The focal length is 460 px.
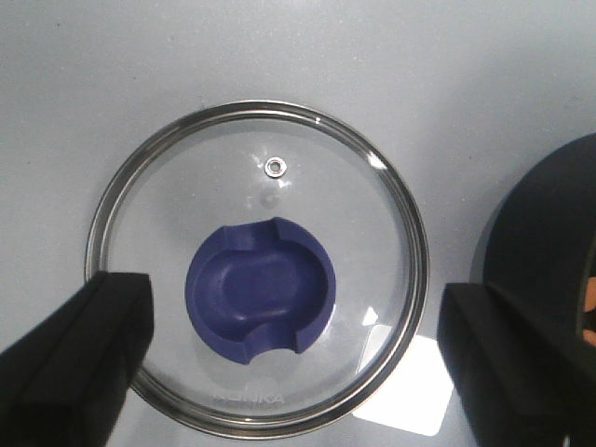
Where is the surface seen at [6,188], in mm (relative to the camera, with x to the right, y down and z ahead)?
(-148, -7, 232)

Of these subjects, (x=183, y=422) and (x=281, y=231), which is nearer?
(x=281, y=231)

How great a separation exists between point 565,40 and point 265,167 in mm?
179

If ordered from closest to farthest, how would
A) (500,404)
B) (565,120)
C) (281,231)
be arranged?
(500,404) → (281,231) → (565,120)

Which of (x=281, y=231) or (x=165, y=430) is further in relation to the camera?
(x=165, y=430)

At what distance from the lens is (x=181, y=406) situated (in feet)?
0.775

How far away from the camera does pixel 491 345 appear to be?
8.4 cm

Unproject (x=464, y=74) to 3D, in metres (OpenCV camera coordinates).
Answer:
(0.090, -0.069, 0.249)

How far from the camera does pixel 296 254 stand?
0.194 meters

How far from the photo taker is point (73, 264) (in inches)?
9.29

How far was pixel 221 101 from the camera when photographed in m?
0.240

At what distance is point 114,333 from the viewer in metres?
0.084

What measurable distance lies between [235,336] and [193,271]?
1.28 inches

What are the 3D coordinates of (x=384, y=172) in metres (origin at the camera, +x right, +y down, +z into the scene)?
(0.046, -0.016, 0.245)

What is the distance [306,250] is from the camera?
0.189 metres

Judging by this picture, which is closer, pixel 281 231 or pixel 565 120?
pixel 281 231

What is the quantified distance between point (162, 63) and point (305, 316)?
0.147 meters

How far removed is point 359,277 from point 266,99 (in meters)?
0.108

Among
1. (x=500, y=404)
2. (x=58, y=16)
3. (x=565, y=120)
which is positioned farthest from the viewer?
(x=565, y=120)

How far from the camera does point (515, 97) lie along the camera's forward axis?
9.91 inches

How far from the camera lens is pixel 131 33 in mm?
236

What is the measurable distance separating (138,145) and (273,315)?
11.4 centimetres
